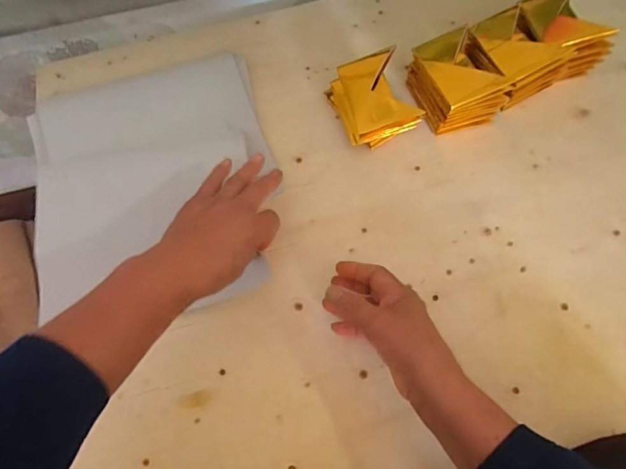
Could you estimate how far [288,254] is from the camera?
444mm

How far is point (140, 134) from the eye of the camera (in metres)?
0.495

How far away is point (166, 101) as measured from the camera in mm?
519

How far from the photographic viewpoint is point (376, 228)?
45.5cm

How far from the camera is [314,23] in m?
0.587

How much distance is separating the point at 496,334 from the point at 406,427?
128 mm

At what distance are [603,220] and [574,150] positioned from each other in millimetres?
96

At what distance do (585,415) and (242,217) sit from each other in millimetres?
357

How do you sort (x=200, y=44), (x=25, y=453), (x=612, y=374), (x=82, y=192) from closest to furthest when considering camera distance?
(x=25, y=453), (x=612, y=374), (x=82, y=192), (x=200, y=44)

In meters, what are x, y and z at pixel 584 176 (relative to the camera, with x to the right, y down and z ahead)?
(0.317, -0.068, 0.479)

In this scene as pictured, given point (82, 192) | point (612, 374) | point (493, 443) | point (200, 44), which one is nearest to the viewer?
point (493, 443)

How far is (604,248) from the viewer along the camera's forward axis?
1.432 ft

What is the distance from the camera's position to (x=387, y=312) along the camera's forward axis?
1.087 feet

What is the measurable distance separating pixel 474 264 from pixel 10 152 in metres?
0.823

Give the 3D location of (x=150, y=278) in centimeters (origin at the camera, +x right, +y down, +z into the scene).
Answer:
(-11.7, 3.2, 29.8)

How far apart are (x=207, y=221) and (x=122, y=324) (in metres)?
0.108

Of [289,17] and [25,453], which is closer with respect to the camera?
[25,453]

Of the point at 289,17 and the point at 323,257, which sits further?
the point at 289,17

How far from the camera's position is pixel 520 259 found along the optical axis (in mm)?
436

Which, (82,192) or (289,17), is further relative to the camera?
(289,17)

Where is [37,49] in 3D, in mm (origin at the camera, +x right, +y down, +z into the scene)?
(-402, -270, 602)

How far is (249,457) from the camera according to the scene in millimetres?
368

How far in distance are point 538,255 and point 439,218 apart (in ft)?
0.356
